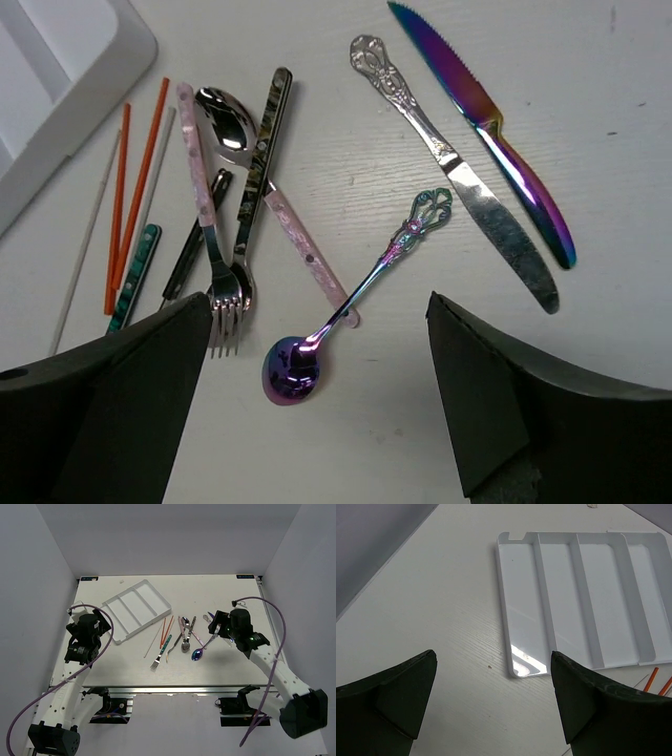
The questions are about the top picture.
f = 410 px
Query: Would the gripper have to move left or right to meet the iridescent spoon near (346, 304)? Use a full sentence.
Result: To grasp the iridescent spoon near (346, 304), the jaws have to slide right.
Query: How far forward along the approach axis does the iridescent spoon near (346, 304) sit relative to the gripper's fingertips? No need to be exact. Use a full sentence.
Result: Depth-wise, along the approach, the iridescent spoon near (346, 304) lies in front of the fingers by 8 centimetres.
